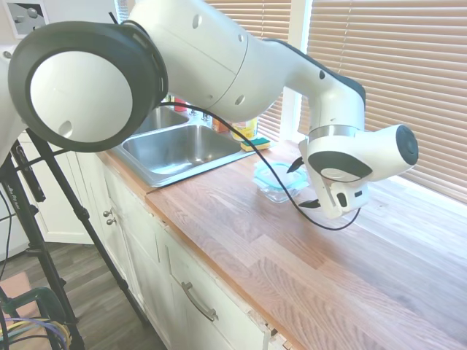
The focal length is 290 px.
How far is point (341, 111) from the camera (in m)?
0.47
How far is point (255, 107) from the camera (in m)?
0.33
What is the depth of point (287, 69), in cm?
35.6
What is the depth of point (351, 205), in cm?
57.8
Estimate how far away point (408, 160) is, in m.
0.45
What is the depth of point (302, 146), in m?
0.68
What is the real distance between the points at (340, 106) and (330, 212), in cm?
26.1
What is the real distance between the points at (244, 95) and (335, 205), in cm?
40.8
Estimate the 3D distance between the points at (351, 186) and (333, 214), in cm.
9.7
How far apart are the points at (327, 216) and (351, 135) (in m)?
0.25
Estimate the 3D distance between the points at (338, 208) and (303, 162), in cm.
14.7
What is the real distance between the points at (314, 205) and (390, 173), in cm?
24.1
